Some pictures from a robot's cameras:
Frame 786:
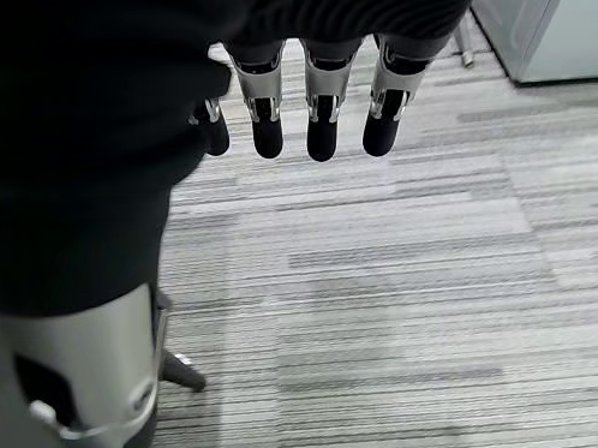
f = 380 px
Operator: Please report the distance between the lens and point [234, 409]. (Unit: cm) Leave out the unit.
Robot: 55.2
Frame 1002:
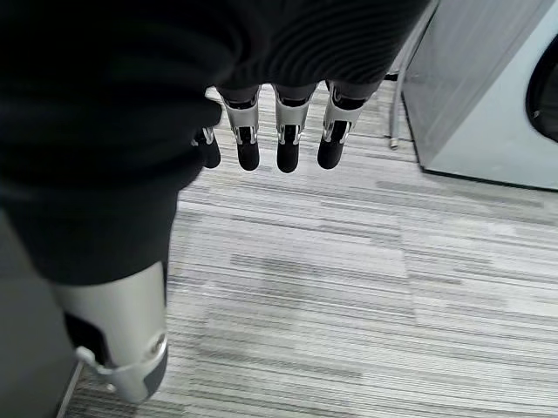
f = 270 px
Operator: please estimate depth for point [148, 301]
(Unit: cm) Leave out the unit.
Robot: 6.8
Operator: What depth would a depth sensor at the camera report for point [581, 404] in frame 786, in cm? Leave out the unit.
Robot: 52.9
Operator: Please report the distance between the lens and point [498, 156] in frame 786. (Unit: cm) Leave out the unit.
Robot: 77.4
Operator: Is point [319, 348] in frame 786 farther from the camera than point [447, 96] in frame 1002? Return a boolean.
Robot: false
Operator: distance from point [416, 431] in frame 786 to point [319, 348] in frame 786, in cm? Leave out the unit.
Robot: 17.2
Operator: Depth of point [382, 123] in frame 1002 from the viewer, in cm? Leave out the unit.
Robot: 98.5
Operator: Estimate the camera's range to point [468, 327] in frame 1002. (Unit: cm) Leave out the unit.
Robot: 61.4
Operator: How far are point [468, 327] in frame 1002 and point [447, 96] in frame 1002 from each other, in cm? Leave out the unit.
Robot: 63.2
